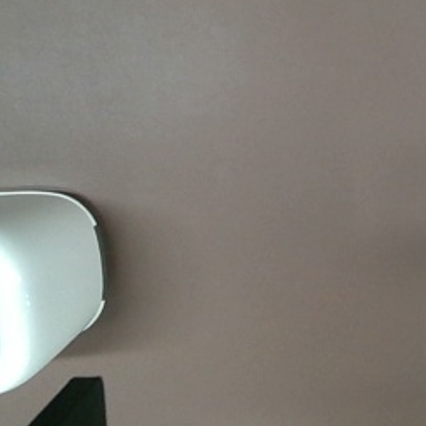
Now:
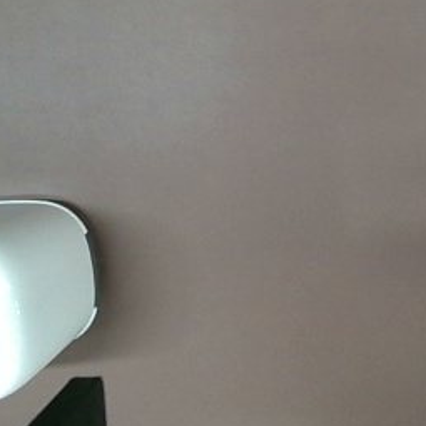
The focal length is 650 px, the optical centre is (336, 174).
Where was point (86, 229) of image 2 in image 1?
[95, 222]
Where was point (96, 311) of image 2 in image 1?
[103, 304]
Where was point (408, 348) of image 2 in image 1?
[415, 346]
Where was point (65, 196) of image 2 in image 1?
[75, 188]
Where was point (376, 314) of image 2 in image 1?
[384, 312]
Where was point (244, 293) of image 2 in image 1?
[252, 288]
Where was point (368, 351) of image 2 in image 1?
[375, 348]
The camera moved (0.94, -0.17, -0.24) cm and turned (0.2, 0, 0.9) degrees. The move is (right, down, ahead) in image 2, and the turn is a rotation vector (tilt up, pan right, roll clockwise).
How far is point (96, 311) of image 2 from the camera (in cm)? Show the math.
In image 1: (103, 304)
Lens distortion: small
With the camera's turn undone = (103, 304) rotated by (-0.2, 0, -0.9) degrees = (105, 310)
Shift in x = 105 − 96 = 9 px, too small to triangulate
Depth ≈ 60.6 cm
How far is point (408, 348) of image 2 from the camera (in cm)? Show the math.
In image 1: (415, 346)
Lens distortion: small
With the camera's turn undone = (415, 346) rotated by (-0.2, 0, -0.9) degrees = (418, 347)
Shift in x = 418 − 408 = 10 px
Pixels from centre = 418 − 336 = 82 px
Depth = (focal length × move right − pixels from centre × move ahead) / shift = (650 × 0.94 − 82 × (-0.24)) / 10 = (611 − (-19.68)) / 10 = 630.68 / 10 = 63.1 cm
